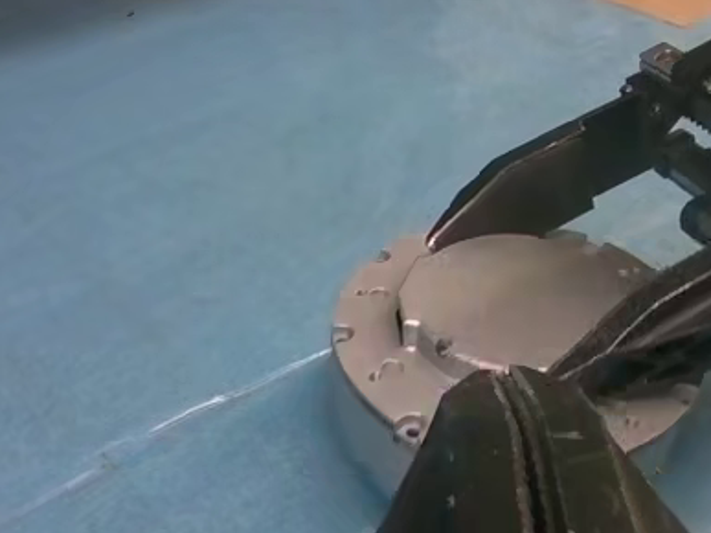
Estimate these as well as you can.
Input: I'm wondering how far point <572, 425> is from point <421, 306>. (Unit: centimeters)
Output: Approximately 10.3 centimeters
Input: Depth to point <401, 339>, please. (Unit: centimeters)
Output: Approximately 17.6 centimeters
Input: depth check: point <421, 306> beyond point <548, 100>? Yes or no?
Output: No
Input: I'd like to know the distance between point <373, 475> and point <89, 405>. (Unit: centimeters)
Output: Approximately 8.0 centimeters
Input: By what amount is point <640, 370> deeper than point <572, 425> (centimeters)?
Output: Approximately 6.9 centimeters
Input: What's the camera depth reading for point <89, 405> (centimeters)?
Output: Approximately 19.9 centimeters
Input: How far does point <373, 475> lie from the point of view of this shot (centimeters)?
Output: Approximately 17.7 centimeters
